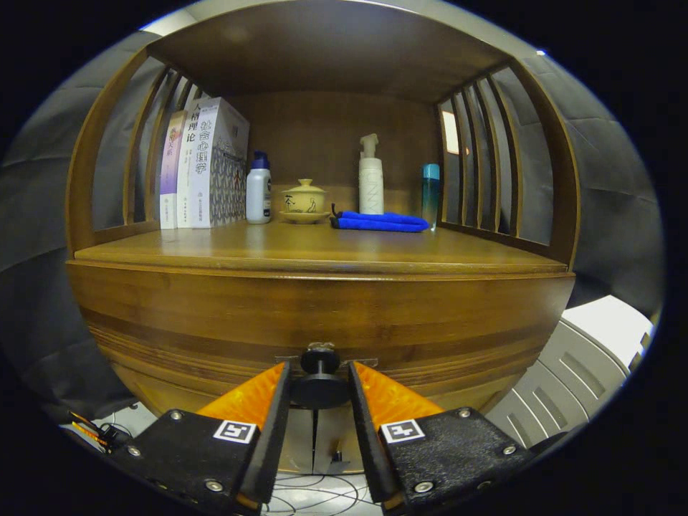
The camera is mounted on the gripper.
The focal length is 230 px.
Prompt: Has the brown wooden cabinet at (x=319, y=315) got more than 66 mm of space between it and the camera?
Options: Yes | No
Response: Yes

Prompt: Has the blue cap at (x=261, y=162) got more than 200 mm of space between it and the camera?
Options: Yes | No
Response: Yes

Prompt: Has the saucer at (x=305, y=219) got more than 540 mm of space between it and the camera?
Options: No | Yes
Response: No

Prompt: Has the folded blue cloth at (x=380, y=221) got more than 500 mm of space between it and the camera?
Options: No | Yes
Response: No

